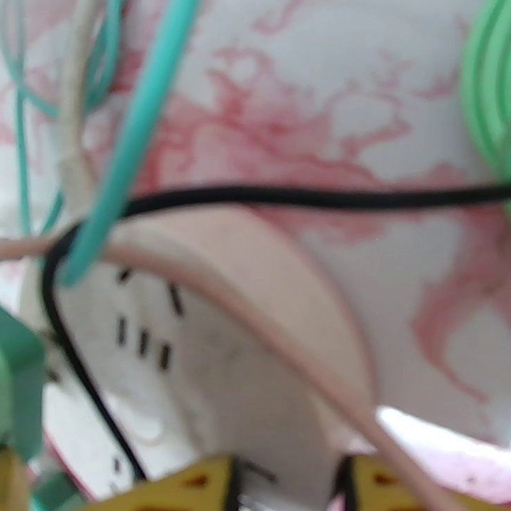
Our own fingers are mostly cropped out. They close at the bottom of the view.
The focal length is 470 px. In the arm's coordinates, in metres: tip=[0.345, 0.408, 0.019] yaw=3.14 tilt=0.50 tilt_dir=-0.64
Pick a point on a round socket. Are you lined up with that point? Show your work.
Round socket: at (223, 379)
Going straight down, the gripper lands at: (304, 485)
Offset right in the picture: about -0.015 m
Offset up in the picture: about 0.025 m
Picture right, in the arm's axes = (cos(yaw), sin(yaw)) = (cos(3.14), sin(3.14)) = (-1.000, 0.002)
Picture up, in the arm's axes = (-sin(yaw), cos(yaw)) = (-0.002, -1.000)
Move = offset right * picture right + offset up * picture up = -0.015 * (-1.000, 0.002) + 0.025 * (-0.002, -1.000) = (0.015, -0.025) m
Goal = tip + move = (0.345, 0.408) + (0.015, -0.025) = (0.360, 0.383) m
Length of the move = sqrt(0.015^2 + (-0.025)^2) = 0.029 m
Lined up (within 0.02 m)? 0.029 >= 0.02, so no
